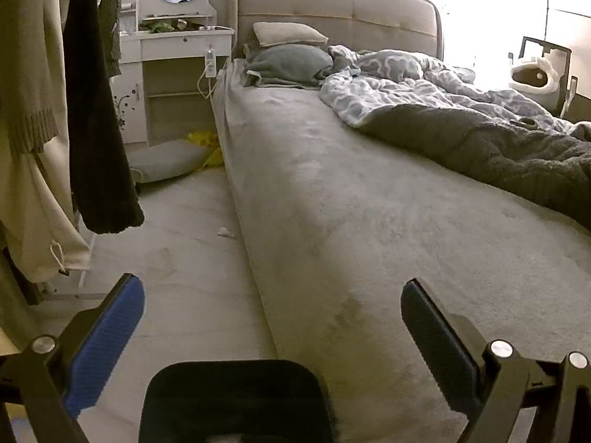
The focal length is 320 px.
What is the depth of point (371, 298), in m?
0.31
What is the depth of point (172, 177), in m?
1.45
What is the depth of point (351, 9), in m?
1.73
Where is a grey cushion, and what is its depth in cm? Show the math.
Pixel: (297, 65)
Opposite edges: (247, 64), (331, 66)
Apparent size = sqrt((331 - 247)^2 + (66 - 64)^2) = 84 px
Real size ≈ 36.6 cm
Depth = focal length * real size / apparent size = 320 * 36.6 / 84 = 139.4 cm
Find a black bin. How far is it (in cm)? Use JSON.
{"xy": [195, 400], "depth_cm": 32.3}
